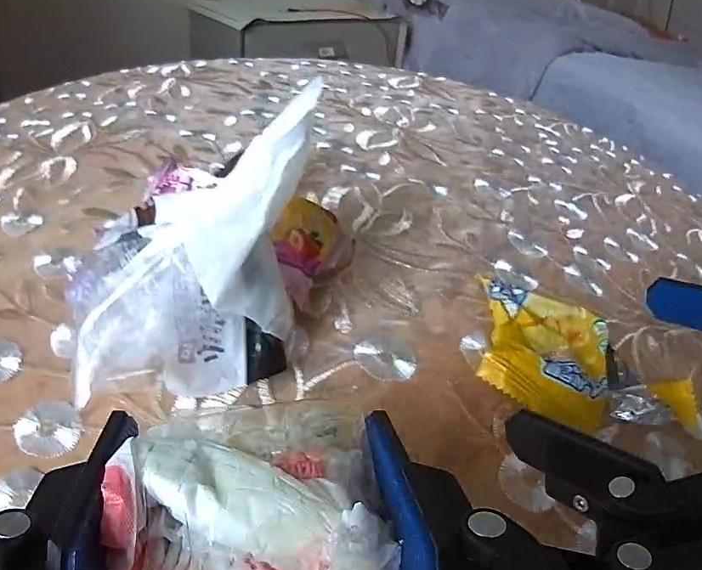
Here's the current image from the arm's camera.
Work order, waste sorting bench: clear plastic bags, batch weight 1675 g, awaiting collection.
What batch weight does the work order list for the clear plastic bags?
1675 g

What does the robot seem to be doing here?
It seems to be picking up wrappers and other rubbish from a table.

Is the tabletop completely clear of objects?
No, there are wrappers and other items lying on it.

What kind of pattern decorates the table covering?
Shiny swirling floral designs with silvery spots

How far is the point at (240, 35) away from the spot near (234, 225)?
107.5 cm

